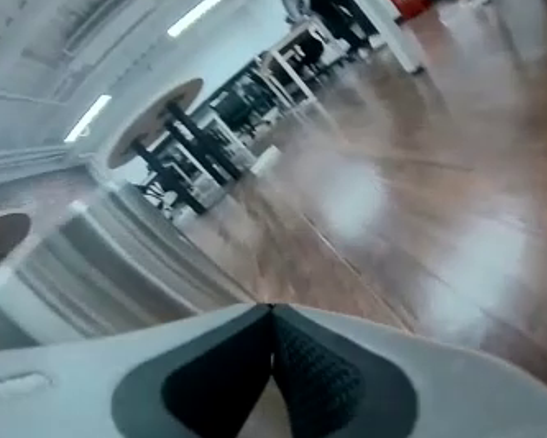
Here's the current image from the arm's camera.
Q: Could you figure out which of the point at (206,237) and the point at (445,105) is farther away?
A: The point at (206,237).
Q: Could you figure out which of the point at (219,15) and the point at (445,176) is farther away?
A: The point at (219,15).
Q: Could you figure out which of the point at (304,46) and the point at (442,151) is farther away?
A: The point at (304,46).
Q: Need depth of the point at (390,66) from the camera.
A: 41.8 inches.
Q: what is distance between the point at (304,46) and the point at (206,237)
A: 136.8 inches.
Q: Any idea how far the point at (442,151) is from the point at (445,105)?
A: 7.1 inches.
